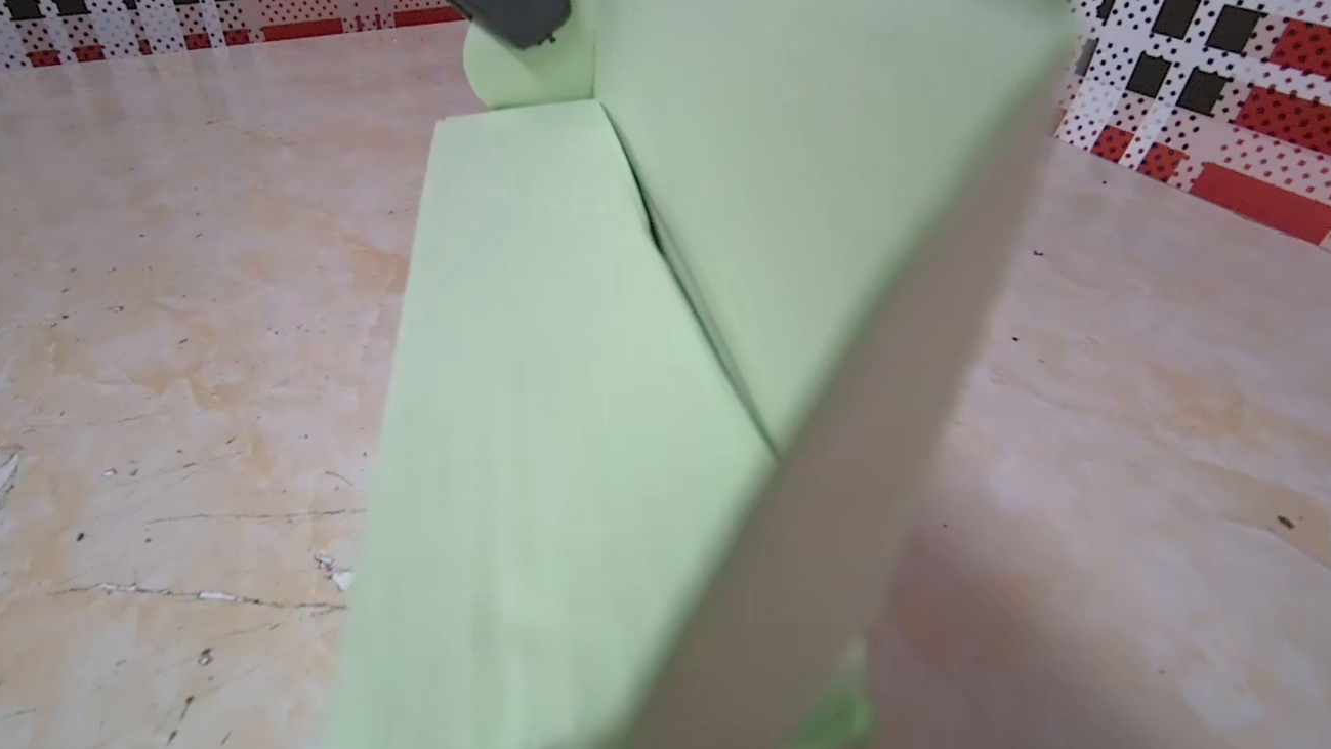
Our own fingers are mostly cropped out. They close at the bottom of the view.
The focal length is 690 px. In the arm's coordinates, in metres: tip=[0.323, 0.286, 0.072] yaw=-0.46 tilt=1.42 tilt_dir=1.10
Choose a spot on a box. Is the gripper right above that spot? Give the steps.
Box: pixel (542, 430)
Spot straight below the gripper: (574, 731)
Gap right in the picture ~ -0.005 m
Gap up in the picture ~ 0.004 m
Picture right, in the arm's axes = (cos(yaw), sin(yaw)) = (cos(-0.46), sin(-0.46)) = (0.896, -0.444)
Picture up, in the arm's axes = (-sin(yaw), cos(yaw)) = (0.444, 0.896)
Move = gap right * picture right + gap up * picture up = -0.005 * (0.896, -0.444) + 0.004 * (0.444, 0.896) = (-0.003, 0.006) m
Goal = tip + move = (0.323, 0.286) + (-0.003, 0.006) = (0.320, 0.292) m
Distance to move = sqrt((-0.003)**2 + 0.006**2) = 0.007 m
Lined up (within 0.02 m)? 0.007 < 0.02, so yes
